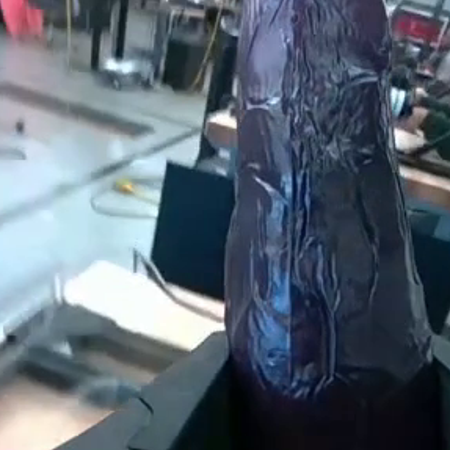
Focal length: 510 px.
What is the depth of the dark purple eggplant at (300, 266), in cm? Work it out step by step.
True span ≈ 3.4 cm
Opposite edges: (226, 267), (414, 265)
Span in the image = √((414 − 226)² + (267 − 265)²) = 188 px
Depth = focal length × true span ÷ span in the image = 510 × 3.4 ÷ 188 = 9.2 cm
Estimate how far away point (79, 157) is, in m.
3.160
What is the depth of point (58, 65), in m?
5.157
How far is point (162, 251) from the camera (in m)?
1.460
